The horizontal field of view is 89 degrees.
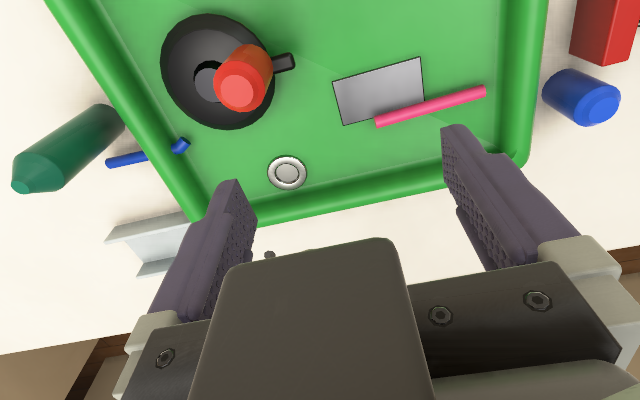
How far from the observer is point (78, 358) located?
1.55 m

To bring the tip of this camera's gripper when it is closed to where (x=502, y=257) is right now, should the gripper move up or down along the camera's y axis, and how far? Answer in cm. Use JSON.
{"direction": "down", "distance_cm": 2.8}

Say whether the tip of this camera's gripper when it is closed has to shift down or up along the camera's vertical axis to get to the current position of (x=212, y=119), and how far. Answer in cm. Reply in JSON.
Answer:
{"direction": "up", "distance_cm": 6.3}

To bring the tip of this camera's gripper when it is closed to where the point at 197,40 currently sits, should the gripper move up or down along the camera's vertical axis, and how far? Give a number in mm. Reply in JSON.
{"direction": "up", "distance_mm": 116}

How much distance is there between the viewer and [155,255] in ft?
1.45

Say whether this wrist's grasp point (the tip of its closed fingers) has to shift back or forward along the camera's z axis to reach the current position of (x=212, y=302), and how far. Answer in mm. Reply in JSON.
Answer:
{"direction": "back", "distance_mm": 46}

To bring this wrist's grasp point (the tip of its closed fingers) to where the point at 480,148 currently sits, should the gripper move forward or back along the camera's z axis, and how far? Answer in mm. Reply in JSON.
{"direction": "back", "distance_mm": 36}

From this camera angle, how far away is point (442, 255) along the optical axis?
45.0 cm

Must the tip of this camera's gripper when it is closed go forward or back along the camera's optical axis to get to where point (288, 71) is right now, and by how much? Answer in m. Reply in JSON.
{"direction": "forward", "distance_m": 0.135}

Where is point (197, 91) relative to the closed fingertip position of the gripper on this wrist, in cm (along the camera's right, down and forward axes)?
(-11.1, -7.9, 11.4)

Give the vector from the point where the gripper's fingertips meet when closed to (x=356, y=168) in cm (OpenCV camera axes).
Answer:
(3.0, -2.3, 19.5)

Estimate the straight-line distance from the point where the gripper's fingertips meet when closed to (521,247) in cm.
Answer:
8.8

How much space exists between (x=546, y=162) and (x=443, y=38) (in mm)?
194

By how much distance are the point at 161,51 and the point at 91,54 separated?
51mm

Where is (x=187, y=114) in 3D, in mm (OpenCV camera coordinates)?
(-122, -79, 303)

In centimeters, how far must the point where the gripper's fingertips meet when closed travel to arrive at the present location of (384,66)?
17.5

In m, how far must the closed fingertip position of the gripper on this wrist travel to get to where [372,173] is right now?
0.20

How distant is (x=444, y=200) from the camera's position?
1.292ft

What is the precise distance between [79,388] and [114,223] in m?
2.61

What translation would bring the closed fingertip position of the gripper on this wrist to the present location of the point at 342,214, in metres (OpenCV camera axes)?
(0.018, 0.028, 0.249)
